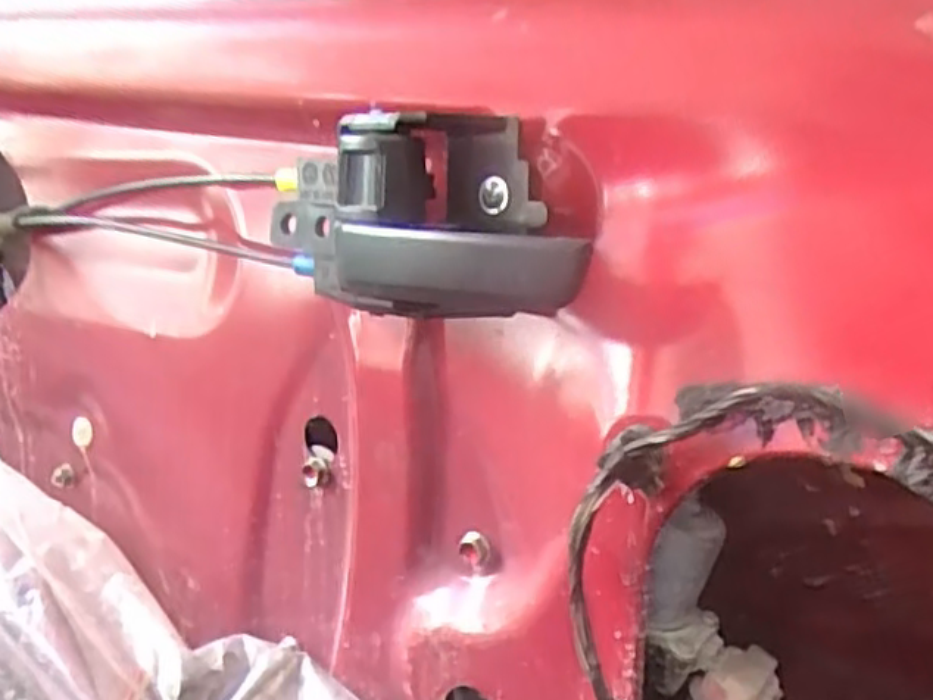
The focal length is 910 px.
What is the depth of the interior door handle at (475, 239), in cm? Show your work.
Edges: (270, 239), (591, 239)
Actual size ≈ 10.8 cm
Apparent size = 591 - 270 = 321 px
Distance from the camera = focal length * actual size / apparent size = 910 * 10.8 / 321 = 30.6 cm
